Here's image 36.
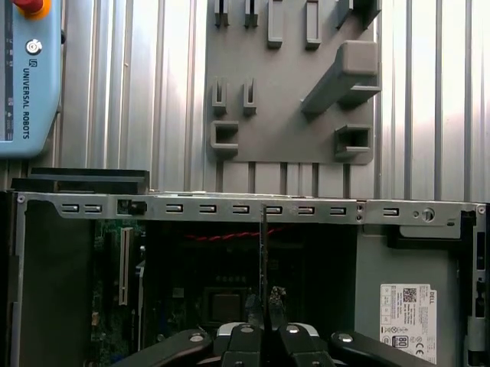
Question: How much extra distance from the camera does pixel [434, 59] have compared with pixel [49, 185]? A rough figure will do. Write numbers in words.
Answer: seven inches

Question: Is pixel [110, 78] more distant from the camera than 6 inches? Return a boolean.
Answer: true

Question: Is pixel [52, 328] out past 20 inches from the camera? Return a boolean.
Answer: false

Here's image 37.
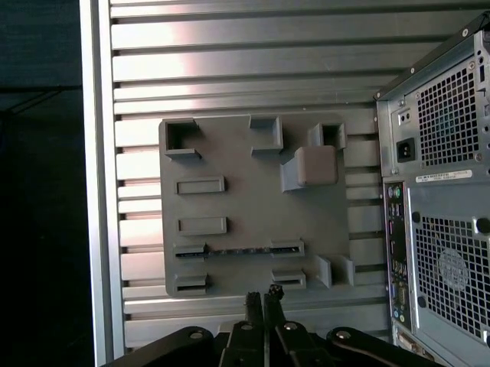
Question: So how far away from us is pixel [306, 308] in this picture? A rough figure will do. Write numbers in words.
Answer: fourteen inches

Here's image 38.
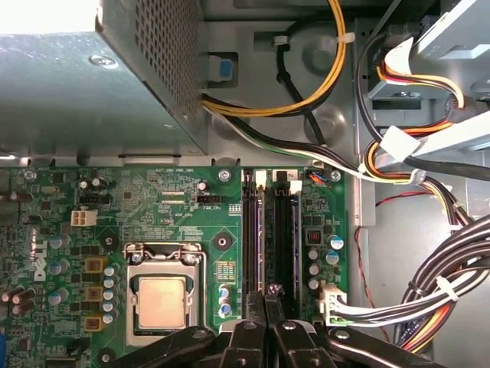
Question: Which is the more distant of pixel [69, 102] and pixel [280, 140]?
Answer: pixel [280, 140]

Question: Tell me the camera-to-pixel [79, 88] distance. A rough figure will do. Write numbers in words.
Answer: four inches

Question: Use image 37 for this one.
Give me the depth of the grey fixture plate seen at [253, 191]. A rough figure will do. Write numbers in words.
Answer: fourteen inches

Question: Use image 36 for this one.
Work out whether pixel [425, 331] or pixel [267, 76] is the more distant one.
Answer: pixel [267, 76]

